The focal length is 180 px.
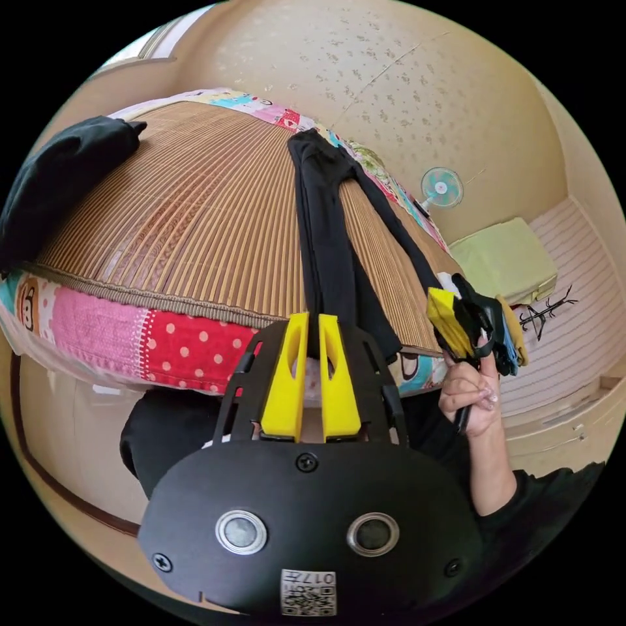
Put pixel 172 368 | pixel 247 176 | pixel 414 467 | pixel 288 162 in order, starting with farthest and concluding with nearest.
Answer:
1. pixel 288 162
2. pixel 247 176
3. pixel 172 368
4. pixel 414 467

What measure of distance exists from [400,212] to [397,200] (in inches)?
9.47

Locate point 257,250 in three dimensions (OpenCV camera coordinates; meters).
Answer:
(-0.076, -0.089, 0.223)

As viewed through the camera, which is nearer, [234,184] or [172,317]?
[172,317]

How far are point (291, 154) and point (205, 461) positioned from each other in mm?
674

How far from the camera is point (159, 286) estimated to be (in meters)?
0.14

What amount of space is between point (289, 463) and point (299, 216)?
33.7 cm

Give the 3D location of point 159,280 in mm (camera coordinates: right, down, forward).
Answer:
(-161, -41, 147)

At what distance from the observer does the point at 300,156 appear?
42.1 centimetres

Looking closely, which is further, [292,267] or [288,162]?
[288,162]

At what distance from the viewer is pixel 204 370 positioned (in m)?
0.16

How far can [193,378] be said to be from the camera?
0.15m

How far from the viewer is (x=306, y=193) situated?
0.33m

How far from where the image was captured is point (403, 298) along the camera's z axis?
16.22 inches

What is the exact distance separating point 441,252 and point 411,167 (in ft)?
3.27

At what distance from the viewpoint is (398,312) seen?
0.37 m

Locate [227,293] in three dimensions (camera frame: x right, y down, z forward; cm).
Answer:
(-9.3, -2.8, 17.9)

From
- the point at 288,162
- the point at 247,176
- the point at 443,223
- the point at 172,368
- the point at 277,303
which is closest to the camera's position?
the point at 172,368

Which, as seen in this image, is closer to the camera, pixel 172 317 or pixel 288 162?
pixel 172 317

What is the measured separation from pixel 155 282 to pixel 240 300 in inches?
3.76

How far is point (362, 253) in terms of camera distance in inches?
15.11

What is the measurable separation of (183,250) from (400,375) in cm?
39.7

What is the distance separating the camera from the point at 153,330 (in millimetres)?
132
